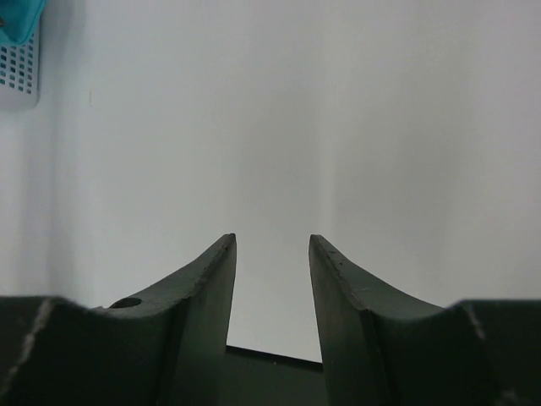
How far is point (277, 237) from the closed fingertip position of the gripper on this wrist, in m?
0.23

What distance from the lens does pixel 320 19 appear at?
0.36 metres

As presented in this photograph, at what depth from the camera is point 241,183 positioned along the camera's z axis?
393mm

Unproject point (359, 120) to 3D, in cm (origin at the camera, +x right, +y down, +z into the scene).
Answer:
(9.0, -9.0, 34.9)

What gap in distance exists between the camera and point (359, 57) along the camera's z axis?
35.0 centimetres

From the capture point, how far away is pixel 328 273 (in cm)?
10.1

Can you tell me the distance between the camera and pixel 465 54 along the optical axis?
318 millimetres

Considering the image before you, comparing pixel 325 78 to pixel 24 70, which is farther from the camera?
pixel 24 70

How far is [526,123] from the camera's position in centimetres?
30.2

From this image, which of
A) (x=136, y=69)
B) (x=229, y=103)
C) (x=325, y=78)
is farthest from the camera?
(x=136, y=69)

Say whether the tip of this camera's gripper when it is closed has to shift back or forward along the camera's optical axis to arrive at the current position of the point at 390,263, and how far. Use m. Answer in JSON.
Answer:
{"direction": "forward", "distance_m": 0.191}

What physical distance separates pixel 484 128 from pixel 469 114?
0.062 ft

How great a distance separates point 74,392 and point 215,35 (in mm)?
436

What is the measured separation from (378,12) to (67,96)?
438 millimetres

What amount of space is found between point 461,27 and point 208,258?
0.35 m

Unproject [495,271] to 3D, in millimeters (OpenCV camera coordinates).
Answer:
(210, 62, 311)

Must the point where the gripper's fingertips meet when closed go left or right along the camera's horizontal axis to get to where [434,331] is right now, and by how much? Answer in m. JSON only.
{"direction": "right", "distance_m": 0.021}

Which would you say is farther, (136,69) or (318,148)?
(136,69)

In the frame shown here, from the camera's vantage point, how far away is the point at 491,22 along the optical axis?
312 millimetres

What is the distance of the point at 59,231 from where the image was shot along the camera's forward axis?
487 millimetres

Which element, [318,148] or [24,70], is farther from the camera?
[24,70]

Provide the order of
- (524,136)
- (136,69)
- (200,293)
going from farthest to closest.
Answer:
1. (136,69)
2. (524,136)
3. (200,293)

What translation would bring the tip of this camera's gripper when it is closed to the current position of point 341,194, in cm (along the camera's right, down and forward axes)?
(7.4, -2.8, 20.6)

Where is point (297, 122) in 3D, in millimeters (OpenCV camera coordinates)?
(25, -93, 371)

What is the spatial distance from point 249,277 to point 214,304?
296 millimetres

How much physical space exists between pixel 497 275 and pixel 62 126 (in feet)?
1.91

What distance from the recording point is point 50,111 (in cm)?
49.1
